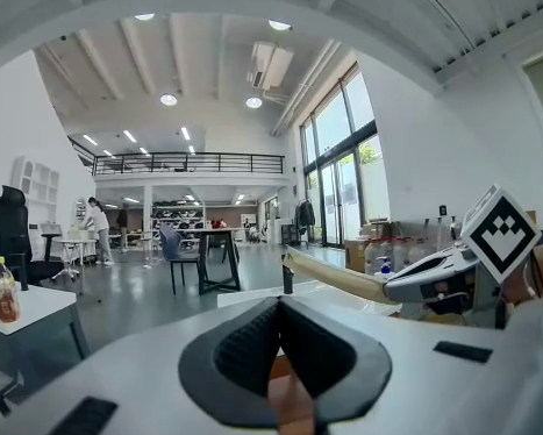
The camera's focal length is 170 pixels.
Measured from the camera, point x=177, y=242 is 2.10 m away.
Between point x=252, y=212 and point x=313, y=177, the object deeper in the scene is point x=252, y=212.
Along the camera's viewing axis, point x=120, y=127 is 5.65 m out.
